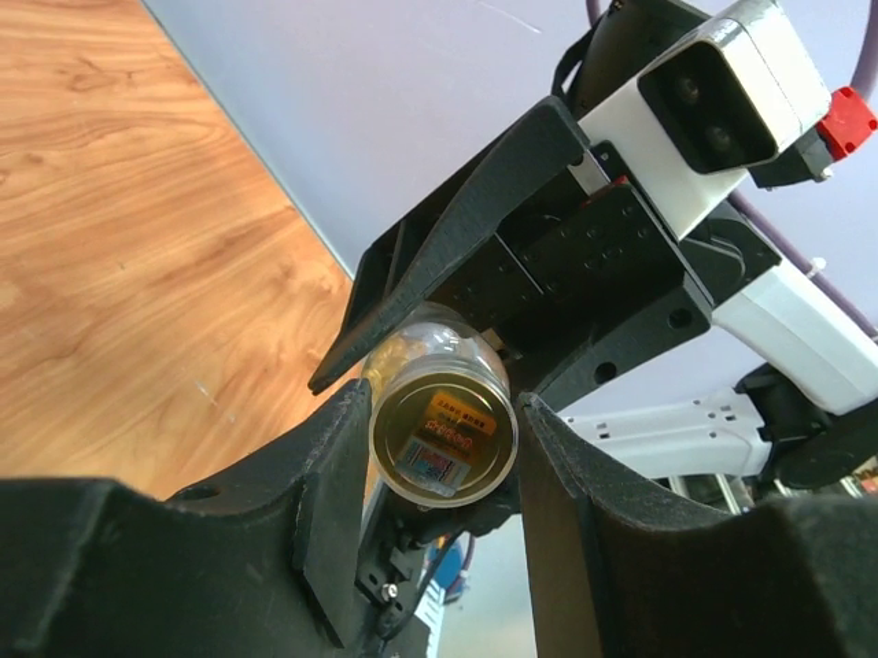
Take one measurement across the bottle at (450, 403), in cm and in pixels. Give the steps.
Physical span ~ 3.5 cm
Opposite edges: (371, 411), (509, 398)
Span in pixels = sqrt((509 - 371)**2 + (411 - 398)**2) = 139 px
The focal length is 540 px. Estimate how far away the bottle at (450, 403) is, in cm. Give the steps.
Distance = focal length * physical span / span in pixels = 540 * 3.5 / 139 = 13.6 cm
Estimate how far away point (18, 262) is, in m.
0.322
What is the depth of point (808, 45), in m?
0.547
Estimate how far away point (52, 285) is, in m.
0.333
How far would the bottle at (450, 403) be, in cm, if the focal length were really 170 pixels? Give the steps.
Distance = focal length * physical span / span in pixels = 170 * 3.5 / 139 = 4.3 cm
